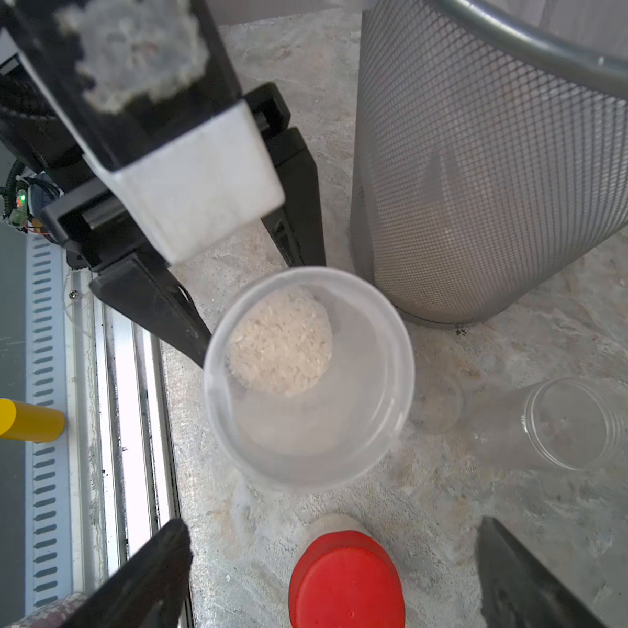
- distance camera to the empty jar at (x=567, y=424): 10.2 inches.
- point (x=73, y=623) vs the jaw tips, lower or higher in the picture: Lower.
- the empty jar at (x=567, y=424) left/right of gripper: Right.
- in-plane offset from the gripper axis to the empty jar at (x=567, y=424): Right by 7.0 inches, then down by 3.3 inches.
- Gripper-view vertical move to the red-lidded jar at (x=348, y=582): Down.
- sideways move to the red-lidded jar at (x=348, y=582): Right by 0.5 inches.
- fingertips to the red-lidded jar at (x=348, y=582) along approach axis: 2.5 inches.
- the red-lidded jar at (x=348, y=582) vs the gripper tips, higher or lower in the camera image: Lower.
